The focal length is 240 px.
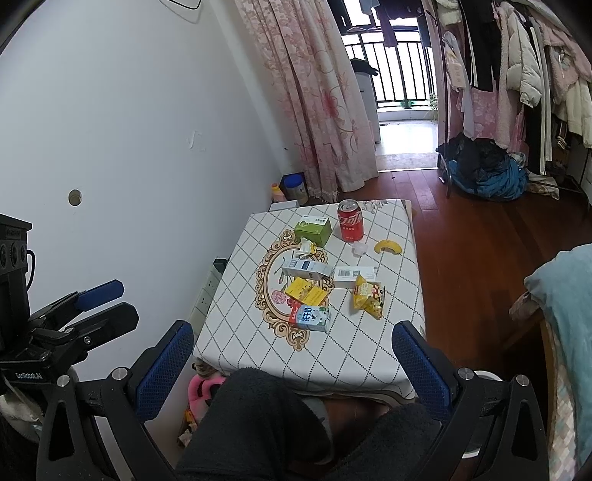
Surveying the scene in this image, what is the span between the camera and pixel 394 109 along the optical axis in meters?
2.444

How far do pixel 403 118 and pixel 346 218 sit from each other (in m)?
2.641

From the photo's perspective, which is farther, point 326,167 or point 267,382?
point 326,167

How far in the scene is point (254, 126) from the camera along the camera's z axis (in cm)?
142.6

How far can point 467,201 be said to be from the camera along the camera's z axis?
1.216 meters

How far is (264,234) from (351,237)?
12.12 inches

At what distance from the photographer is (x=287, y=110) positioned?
4.128 ft

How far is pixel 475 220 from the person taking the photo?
3.605 feet

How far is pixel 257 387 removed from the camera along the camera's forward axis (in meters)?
0.400

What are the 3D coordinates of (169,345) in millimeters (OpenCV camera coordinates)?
(-54, 44, 84)

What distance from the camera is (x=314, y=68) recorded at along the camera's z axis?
105.9 cm

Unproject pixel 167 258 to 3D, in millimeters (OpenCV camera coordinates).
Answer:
(-447, 57, 739)

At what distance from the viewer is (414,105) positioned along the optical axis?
2381 millimetres

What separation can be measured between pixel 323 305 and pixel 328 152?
108.7 cm

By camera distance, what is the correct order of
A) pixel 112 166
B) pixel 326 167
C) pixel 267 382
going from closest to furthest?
pixel 267 382
pixel 112 166
pixel 326 167

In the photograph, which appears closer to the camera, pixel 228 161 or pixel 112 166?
pixel 112 166

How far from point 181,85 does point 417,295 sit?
3.780ft

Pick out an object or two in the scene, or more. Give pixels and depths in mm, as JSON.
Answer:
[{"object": "wall", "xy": [122, 147], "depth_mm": 551}, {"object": "can", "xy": [350, 225], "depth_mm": 625}]
